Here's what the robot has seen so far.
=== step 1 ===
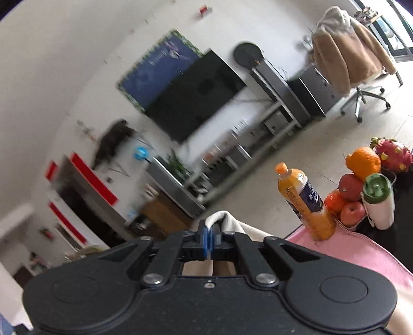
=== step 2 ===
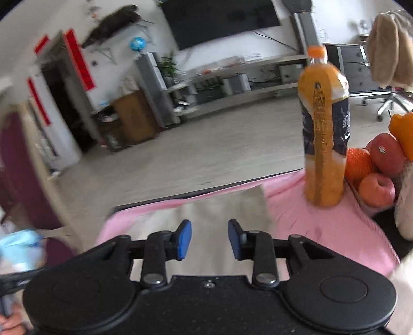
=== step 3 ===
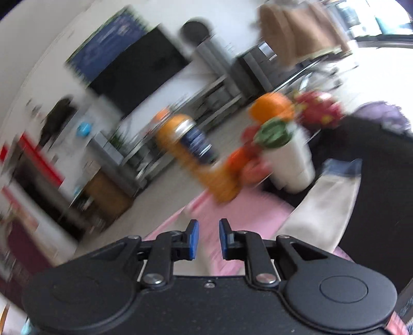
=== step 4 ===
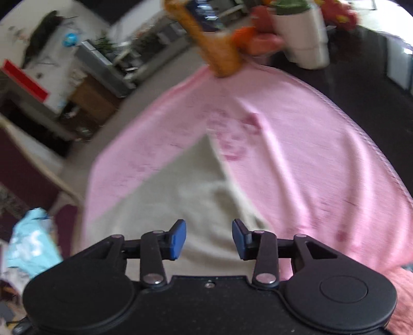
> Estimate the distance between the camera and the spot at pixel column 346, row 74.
0.8 feet
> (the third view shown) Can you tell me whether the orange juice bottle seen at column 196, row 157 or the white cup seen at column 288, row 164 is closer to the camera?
the white cup
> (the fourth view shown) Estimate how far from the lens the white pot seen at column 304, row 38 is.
0.8 feet
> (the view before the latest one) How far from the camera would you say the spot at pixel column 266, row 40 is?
3.8 feet
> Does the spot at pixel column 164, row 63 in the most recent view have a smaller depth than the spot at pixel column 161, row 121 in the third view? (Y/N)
N
